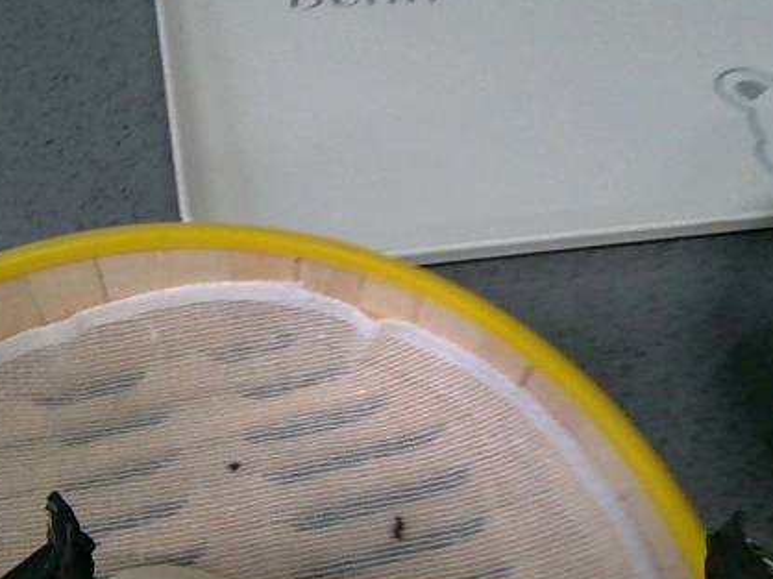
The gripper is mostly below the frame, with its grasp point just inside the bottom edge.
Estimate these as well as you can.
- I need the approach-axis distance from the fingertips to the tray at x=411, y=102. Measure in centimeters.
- around 27.1cm
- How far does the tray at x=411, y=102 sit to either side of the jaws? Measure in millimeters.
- right by 29mm
